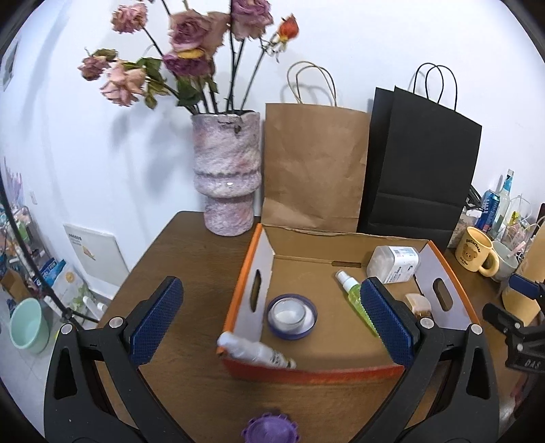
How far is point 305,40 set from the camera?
30.7 centimetres

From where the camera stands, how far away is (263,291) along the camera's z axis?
0.281 meters

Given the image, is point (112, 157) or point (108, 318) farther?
point (112, 157)

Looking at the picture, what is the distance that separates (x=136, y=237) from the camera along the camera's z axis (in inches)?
23.53

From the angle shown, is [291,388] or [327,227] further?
[327,227]

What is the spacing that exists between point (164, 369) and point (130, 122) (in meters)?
0.540

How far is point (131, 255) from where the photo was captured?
2.124 ft

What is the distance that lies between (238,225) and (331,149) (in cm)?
22.8

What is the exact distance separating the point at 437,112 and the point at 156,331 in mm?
468

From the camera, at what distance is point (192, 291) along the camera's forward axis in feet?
0.949

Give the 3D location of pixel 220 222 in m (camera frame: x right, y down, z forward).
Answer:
(-0.099, 0.013, 0.400)

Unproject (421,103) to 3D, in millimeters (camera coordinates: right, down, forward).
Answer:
(265, -198, 260)

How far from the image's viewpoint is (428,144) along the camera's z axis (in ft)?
0.949

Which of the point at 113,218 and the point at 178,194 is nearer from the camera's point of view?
the point at 178,194

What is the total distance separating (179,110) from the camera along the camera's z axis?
0.401 metres

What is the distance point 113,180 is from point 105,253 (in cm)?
37.1

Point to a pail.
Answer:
(26, 327)

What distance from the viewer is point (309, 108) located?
0.341 metres
